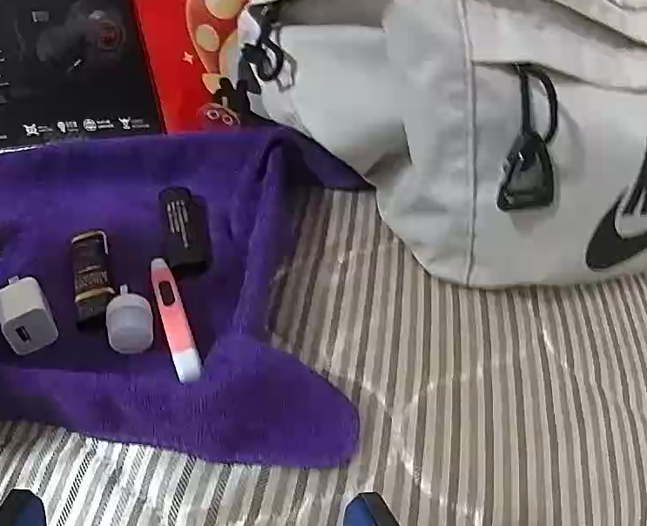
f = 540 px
(1) The spot at (175, 398) is how far from the camera? Measure in centimetres.
Solution: About 19.3 centimetres
(2) How far is the spot at (291, 407) from the grey bag at (515, 109)? Measure in centimetres.
Solution: About 16.2 centimetres
(3) What is the distance between the camera and the striped bed at (489, 466)? Measure in centimetres.
Solution: About 21.0 centimetres
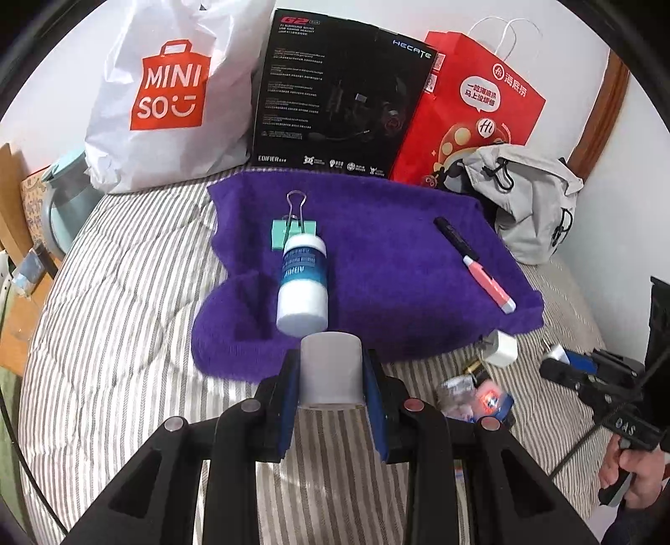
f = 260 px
(4) The purple towel at (398, 285) is how far from the camera? Measure in centimetres.
Solution: About 24.0 centimetres
(5) How far is the purple towel at (398, 285) from the striped bed at (138, 294)? Measure in centimetres.
Solution: About 24.1 centimetres
(6) What is the distance between the camera and the white bottle at (302, 285)? Measure in centimetres.
Solution: About 17.3 centimetres
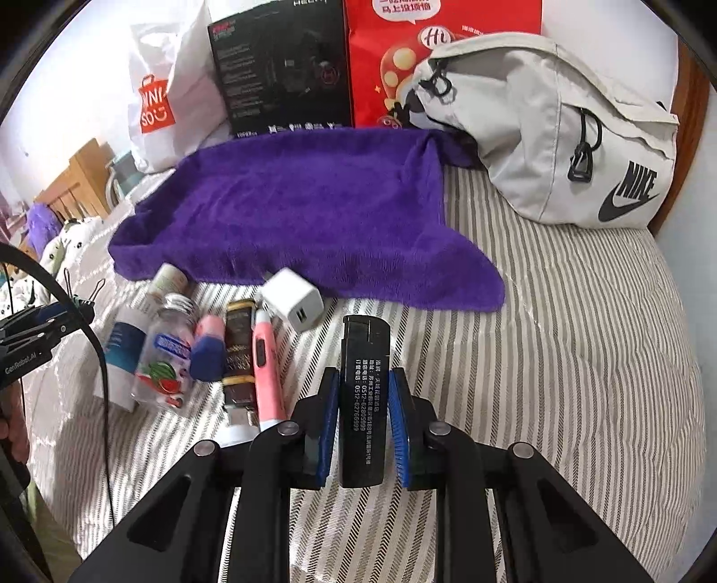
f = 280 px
(7) The pink-and-blue tube at (208, 347) is how far from the camera? Measure in centimetres.
Solution: About 14.1 centimetres
(8) How far is the black lighter at (364, 395) from the spot at (197, 427)? Measure in centimetres.
Solution: About 11.5 centimetres
(9) What is the distance between the camera and the grey Nike bag at (559, 130)? Measure in centimetres.
Solution: About 14.4 centimetres
